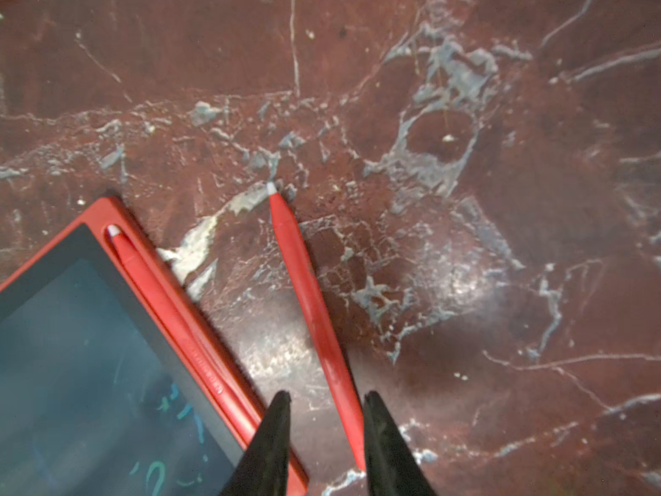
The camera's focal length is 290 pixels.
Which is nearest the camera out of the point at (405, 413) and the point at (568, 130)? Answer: the point at (568, 130)
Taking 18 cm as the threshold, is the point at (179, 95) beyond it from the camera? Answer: no
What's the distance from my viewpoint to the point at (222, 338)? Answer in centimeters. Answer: ~12.0 cm
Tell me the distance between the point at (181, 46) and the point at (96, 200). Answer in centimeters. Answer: ~6.6 cm
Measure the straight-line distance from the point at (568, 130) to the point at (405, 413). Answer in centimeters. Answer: ~11.0 cm
